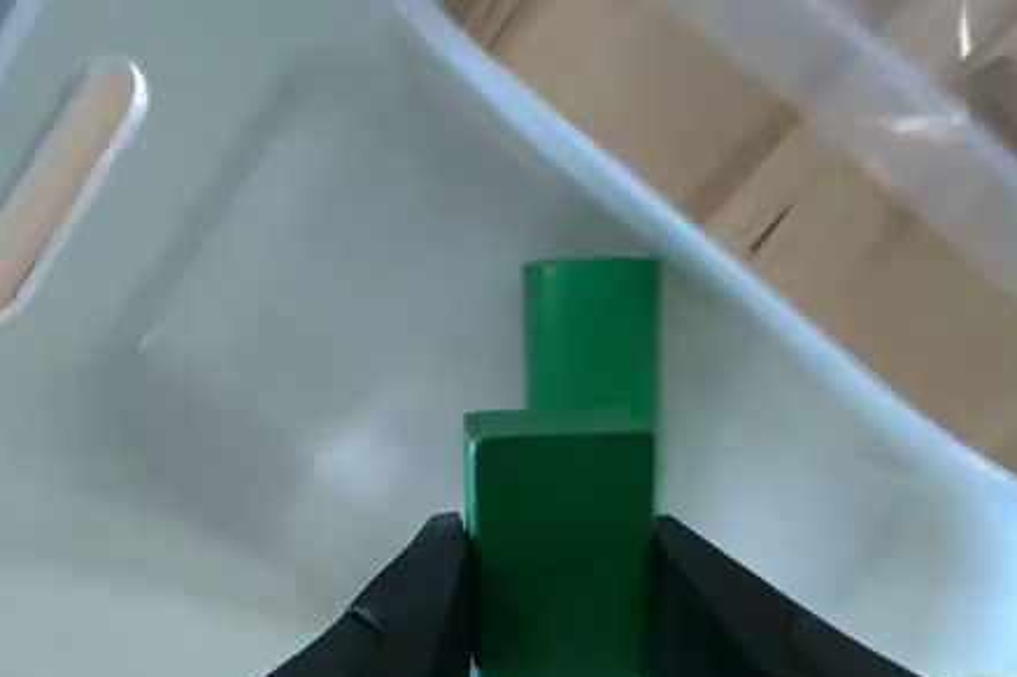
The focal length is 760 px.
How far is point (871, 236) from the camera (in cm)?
17.5
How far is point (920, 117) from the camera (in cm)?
16.9
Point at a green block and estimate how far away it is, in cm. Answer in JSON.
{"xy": [557, 464], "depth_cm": 9.0}
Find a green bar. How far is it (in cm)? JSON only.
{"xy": [587, 294], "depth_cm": 15.9}
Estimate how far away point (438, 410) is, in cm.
19.1
